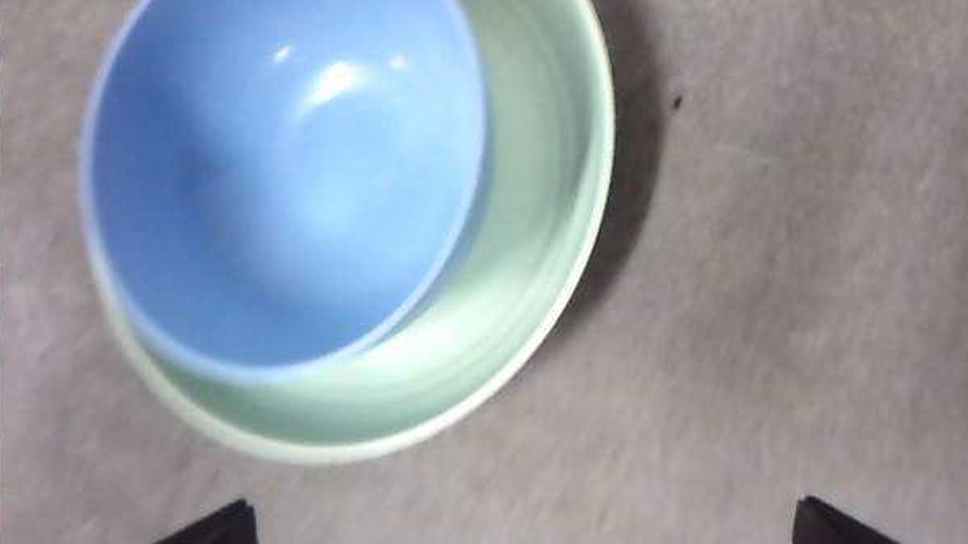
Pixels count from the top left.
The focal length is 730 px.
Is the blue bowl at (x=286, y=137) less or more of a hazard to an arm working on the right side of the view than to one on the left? Less
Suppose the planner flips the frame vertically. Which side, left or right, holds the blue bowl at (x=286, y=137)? Left
